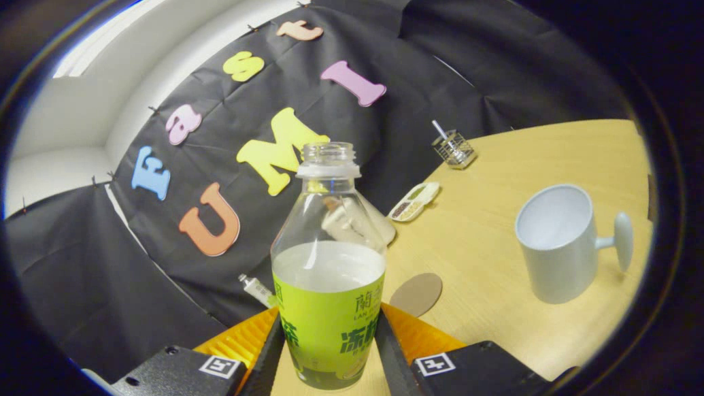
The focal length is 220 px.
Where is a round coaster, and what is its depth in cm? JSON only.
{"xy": [417, 293], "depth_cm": 29.1}
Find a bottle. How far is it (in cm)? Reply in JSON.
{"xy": [327, 264], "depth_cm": 9.0}
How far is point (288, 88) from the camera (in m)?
0.747
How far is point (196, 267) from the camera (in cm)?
84.5
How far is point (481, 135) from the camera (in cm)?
73.3
